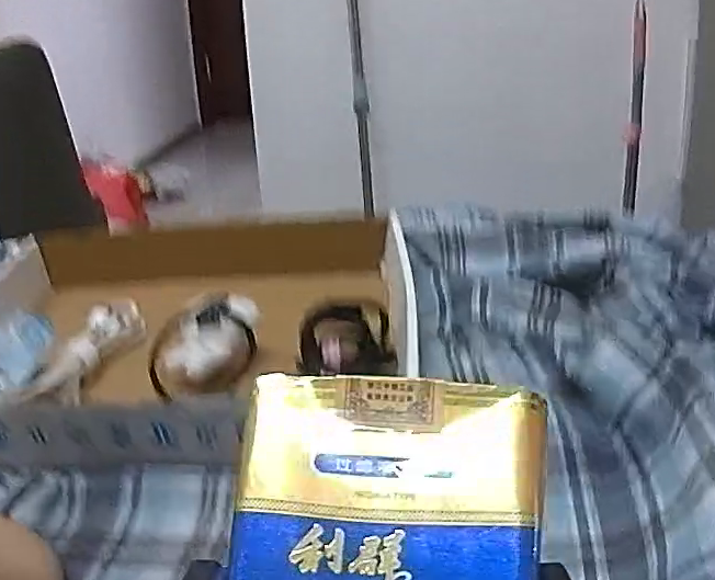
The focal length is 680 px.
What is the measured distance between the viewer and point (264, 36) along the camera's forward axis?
1.386 metres

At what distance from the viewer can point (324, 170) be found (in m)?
1.499

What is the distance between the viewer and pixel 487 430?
0.385 ft

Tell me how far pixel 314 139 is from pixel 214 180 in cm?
195.7

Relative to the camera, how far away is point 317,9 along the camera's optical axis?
134.8 cm

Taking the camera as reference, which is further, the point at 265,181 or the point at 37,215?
the point at 265,181

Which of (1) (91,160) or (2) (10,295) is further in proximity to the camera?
(1) (91,160)

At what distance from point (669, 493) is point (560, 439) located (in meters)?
0.061

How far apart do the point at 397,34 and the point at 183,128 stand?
9.808ft

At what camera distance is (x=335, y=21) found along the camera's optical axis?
1354mm

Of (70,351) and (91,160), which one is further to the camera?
(91,160)

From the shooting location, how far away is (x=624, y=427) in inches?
10.73

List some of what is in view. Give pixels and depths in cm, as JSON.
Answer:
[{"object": "plaid cloth", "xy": [701, 439], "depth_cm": 22.4}, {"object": "open cardboard box", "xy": [217, 269], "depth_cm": 42.5}, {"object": "mop handle", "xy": [356, 34], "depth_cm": 134.2}]

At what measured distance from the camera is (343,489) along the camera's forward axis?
4.47 inches

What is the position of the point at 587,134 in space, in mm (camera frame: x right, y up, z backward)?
(484, 346, -1363)

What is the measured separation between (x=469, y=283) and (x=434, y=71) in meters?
1.081

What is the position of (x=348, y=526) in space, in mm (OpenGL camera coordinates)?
(-2, -40, -109)

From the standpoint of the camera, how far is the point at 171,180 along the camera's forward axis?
3.282 meters
